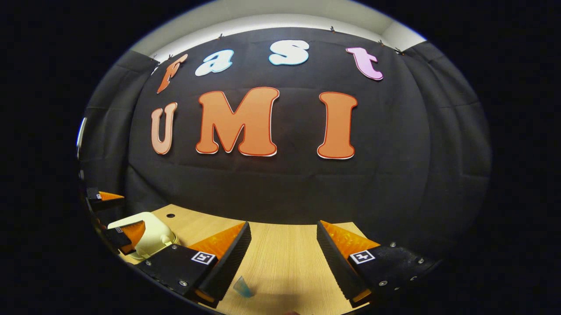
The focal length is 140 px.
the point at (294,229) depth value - 58 centimeters.
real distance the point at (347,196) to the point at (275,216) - 34 centimeters.
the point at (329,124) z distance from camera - 49 centimeters.
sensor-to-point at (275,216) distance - 60 centimeters.
